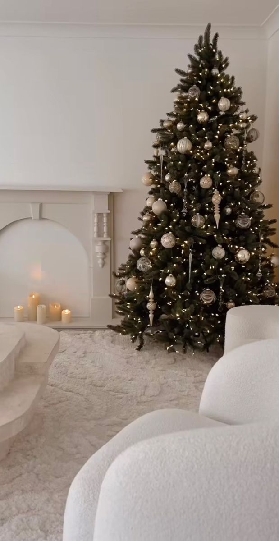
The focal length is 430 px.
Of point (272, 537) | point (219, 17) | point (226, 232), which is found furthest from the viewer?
point (219, 17)

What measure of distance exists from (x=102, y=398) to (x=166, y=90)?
9.29ft

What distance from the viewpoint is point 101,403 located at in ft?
8.48

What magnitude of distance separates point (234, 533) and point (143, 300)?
96.5 inches

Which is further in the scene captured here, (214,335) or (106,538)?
(214,335)

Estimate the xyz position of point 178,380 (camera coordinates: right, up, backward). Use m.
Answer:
(0.27, -0.75, -2.93)

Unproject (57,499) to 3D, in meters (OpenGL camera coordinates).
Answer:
(-0.34, -0.94, -1.75)

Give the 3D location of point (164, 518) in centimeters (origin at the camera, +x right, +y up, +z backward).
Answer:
(5, -51, -88)

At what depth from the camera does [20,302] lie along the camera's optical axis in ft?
14.0

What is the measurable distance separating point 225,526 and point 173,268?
2.30 metres

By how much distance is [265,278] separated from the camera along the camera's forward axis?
3236 millimetres

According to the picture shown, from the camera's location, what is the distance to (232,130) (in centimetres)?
313

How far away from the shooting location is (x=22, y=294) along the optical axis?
4238 mm

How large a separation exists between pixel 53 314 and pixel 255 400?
3.23 meters

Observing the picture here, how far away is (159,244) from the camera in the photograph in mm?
3232

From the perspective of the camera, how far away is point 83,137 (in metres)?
3.98

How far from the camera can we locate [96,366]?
3129 millimetres

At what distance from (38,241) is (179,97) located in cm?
190

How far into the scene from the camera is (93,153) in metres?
4.01

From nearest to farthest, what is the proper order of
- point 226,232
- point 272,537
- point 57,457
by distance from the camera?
point 272,537 < point 57,457 < point 226,232

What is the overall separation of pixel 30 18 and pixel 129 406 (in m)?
3.33

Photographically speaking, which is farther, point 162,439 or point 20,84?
point 20,84

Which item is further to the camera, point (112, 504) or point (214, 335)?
point (214, 335)
